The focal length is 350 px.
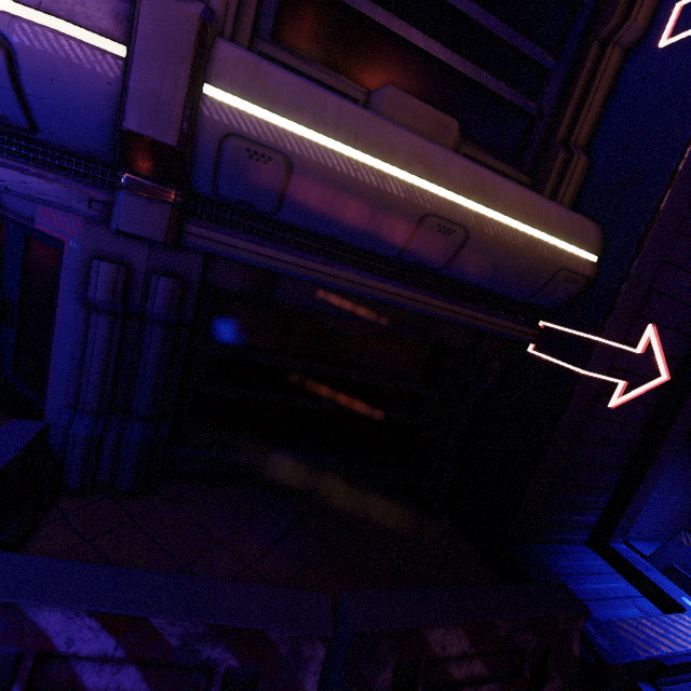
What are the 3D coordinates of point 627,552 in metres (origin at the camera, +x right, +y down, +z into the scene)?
(4.30, 3.15, 5.27)

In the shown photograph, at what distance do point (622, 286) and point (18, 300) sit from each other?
24.3ft

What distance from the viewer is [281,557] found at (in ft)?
12.7

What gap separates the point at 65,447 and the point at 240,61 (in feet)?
13.8

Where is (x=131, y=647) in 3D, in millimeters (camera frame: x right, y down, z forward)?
(-1352, 1904, 2180)

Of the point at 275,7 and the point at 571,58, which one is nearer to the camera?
the point at 275,7

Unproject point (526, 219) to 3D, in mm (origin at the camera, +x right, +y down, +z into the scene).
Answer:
(1970, -1370, 3764)

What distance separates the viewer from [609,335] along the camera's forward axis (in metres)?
4.04

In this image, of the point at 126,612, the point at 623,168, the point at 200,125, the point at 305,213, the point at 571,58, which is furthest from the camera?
the point at 571,58

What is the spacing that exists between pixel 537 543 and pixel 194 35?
7.03 meters

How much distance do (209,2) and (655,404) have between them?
7.12 meters

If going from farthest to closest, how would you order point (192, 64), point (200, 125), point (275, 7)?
1. point (275, 7)
2. point (200, 125)
3. point (192, 64)

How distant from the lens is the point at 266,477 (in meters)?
4.88

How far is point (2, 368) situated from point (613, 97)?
9013mm

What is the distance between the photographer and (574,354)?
13.9ft

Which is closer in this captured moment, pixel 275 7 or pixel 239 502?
pixel 275 7

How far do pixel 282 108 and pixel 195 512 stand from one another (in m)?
4.33

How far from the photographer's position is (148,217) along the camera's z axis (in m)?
2.82

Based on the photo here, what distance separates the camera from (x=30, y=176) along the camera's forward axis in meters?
2.81

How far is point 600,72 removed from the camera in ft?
14.3

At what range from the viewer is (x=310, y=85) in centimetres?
298

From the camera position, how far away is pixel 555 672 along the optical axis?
3.16 m

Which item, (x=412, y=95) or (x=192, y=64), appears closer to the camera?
(x=192, y=64)
